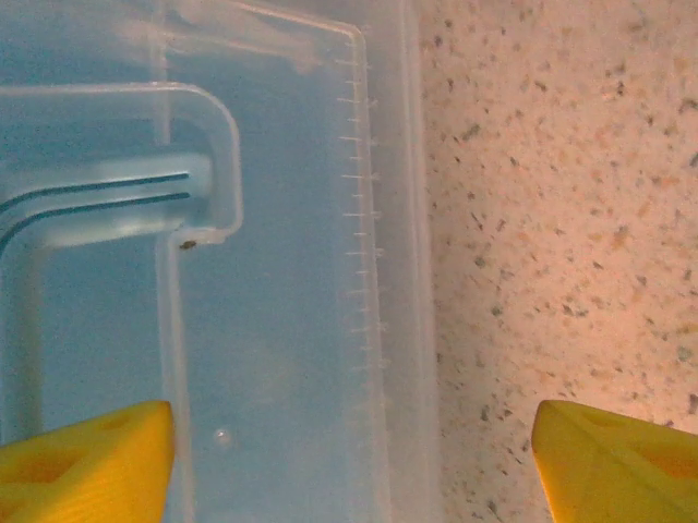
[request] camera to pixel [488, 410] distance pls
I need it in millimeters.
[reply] Its depth is about 144 millimeters.
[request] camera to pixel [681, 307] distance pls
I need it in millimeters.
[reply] Its depth is about 100 millimeters.
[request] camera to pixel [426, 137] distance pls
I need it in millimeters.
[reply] Its depth is about 160 millimeters.
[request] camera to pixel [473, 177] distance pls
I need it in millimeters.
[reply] Its depth is about 144 millimeters.
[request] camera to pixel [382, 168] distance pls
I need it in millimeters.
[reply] Its depth is about 179 millimeters.
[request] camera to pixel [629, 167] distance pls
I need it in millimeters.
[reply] Its depth is about 107 millimeters.
